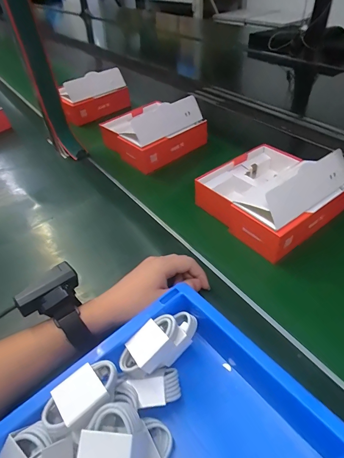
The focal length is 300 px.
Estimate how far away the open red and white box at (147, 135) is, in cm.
68.8
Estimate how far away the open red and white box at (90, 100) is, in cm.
85.7
